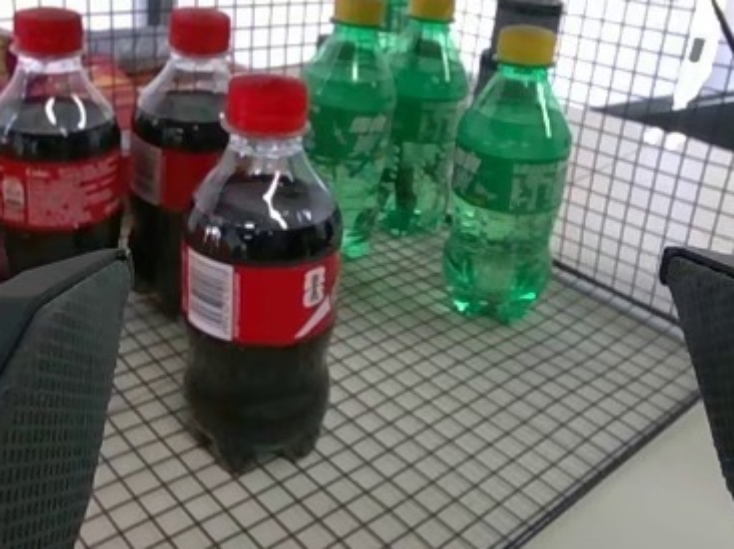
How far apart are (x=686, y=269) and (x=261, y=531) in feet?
0.76

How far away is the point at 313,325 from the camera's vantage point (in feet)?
0.98

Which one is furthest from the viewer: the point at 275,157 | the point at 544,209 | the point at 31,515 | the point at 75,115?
the point at 544,209

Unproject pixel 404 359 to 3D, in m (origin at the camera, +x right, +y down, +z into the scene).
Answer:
(0.017, 0.042, 0.403)

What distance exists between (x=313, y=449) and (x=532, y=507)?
9.1cm

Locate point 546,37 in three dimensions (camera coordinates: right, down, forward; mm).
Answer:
(89, -119, 390)

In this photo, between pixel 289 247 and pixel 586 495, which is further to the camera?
pixel 586 495

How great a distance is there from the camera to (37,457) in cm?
7.3

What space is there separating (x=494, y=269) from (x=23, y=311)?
36.4 cm

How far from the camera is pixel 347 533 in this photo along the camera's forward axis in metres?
0.30

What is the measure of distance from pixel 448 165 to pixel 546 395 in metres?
0.17

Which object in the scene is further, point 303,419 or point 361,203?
point 361,203

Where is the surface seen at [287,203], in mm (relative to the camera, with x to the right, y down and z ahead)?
(-29, -26, 282)

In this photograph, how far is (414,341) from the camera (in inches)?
16.50

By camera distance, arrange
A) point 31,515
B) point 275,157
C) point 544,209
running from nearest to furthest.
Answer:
point 31,515 → point 275,157 → point 544,209

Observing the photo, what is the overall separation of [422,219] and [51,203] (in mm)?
250

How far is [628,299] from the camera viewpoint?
478mm

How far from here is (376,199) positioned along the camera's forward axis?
0.47 m

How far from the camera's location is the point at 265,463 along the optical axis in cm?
32.9

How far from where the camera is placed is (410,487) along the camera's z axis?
327 millimetres

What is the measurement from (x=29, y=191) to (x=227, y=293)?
109mm

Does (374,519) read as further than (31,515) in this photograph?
Yes

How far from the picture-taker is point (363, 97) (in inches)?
16.65
